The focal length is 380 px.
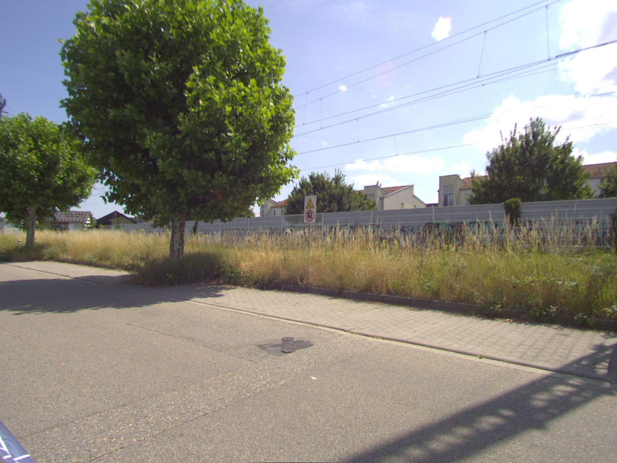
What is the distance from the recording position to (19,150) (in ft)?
70.8

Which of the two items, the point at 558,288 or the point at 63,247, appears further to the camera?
the point at 63,247

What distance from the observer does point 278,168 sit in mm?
10765

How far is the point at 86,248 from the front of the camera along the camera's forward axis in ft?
70.6

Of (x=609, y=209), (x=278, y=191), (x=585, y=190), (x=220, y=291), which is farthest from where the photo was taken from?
(x=585, y=190)

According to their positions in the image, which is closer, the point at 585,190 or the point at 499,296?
the point at 499,296

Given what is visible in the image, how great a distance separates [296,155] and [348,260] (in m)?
4.10

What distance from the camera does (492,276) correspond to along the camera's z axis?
25.1 feet

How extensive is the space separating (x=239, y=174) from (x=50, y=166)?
1880cm

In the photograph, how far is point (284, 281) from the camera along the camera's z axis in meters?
10.6

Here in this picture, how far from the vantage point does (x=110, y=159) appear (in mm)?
10637

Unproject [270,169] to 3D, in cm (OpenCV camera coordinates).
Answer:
(-108, -168, 1075)

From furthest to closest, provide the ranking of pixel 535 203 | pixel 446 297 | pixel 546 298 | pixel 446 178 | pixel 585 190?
pixel 446 178 → pixel 585 190 → pixel 535 203 → pixel 446 297 → pixel 546 298

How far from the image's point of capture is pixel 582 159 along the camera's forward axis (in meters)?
27.0

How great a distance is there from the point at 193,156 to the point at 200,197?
78.5 inches

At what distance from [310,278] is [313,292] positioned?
0.42 metres

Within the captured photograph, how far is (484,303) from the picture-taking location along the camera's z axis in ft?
23.8

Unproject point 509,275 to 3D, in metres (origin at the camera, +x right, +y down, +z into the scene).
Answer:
(3.80, 0.81, 7.41)

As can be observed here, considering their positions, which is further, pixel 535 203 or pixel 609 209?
pixel 535 203

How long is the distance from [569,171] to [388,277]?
2261 cm

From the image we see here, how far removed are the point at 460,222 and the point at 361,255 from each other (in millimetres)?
18159

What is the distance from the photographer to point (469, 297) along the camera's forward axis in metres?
7.59

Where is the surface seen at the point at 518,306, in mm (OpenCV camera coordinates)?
(3764, 1308, 7033)
